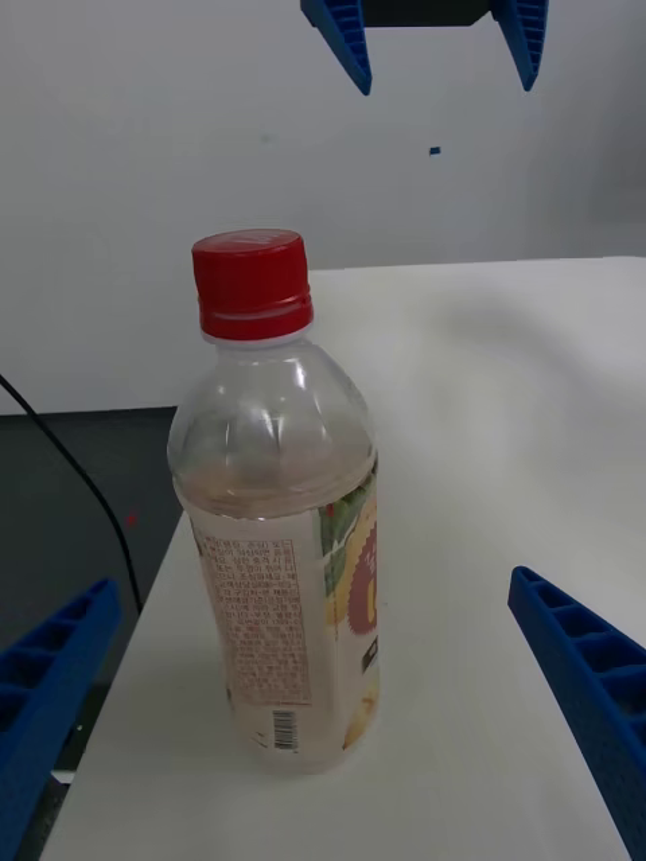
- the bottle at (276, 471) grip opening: 5.9 cm
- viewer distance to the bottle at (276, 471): 14.7 cm
